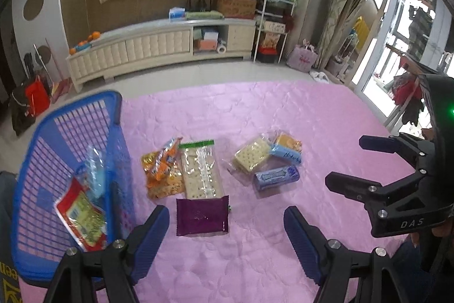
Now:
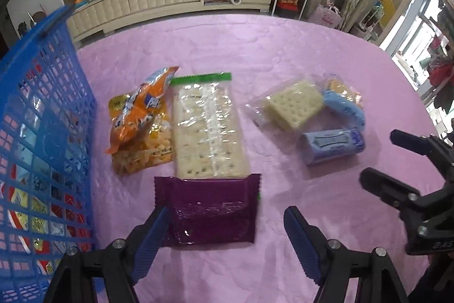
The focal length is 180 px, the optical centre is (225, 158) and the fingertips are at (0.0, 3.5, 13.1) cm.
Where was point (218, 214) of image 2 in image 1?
[208, 216]
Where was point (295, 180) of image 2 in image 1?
[251, 199]
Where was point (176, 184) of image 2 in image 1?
[187, 202]
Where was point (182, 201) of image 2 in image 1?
[190, 211]
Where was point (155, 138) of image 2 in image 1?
[172, 180]
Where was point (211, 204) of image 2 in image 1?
[205, 211]
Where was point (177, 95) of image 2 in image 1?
[183, 155]
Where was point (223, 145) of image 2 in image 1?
[210, 183]
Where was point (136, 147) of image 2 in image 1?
[162, 184]
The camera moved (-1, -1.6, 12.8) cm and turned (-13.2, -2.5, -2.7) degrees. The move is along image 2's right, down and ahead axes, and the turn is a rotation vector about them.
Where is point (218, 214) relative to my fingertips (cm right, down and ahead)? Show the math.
Same point in image 1: (208, 216)
Lens distortion: small
Without the rotation = (208, 216) rotated by (13.2, 2.5, 2.7) degrees = (215, 172)
Shift in y = 172 − 214 = -42 px
Pixels from centre = 172 − 158 = 14 px
Depth = (focal length × move down − pixels from centre × move ahead) / shift = (180 × (-1.6) − 14 × 12.8) / (-42) = (-288 − 179.2) / (-42) = -467.2 / (-42) = 11.1 cm
Right of the camera ≈ -0.5 cm
Down from the camera ≈ 3.6 cm
Offset = (right, down, depth) − fingertips = (-0.5, 3.6, 11.1) − (0.0, 3.5, 13.1) = (-0.5, 0.1, -2.0) cm
If I closed now, would that point be between the fingertips? yes
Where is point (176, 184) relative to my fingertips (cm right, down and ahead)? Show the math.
Same point in image 1: (187, 202)
Lens distortion: too large to triangulate
Estimated depth ≈ 11.2 cm
Right of the camera = (x − centre x) × depth / focal length = (176 − 225) × 11.2 / 180 = -3.0 cm
Down from the camera = (y − centre y) × depth / focal length = (184 − 158) × 11.2 / 180 = 1.6 cm
Offset = (right, down, depth) − fingertips = (-3.0, 1.6, 11.2) − (0.0, 3.5, 13.1) = (-3.0, -1.9, -1.9) cm
If I closed now, would that point be between the fingertips? no
